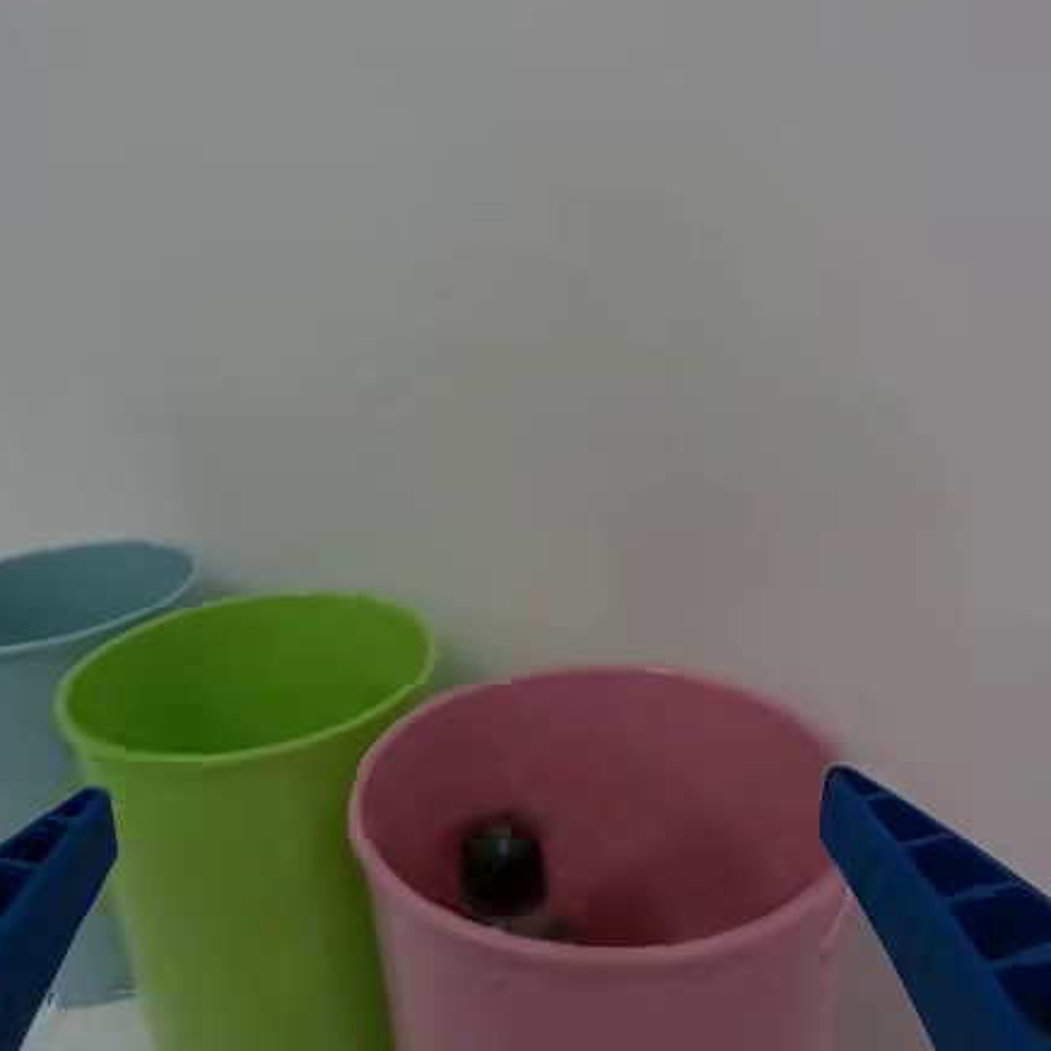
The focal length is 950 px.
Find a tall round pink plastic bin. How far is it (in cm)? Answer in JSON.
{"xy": [618, 1037], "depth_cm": 24.6}
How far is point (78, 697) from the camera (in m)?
0.409
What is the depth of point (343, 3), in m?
0.420
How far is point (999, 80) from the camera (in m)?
0.283
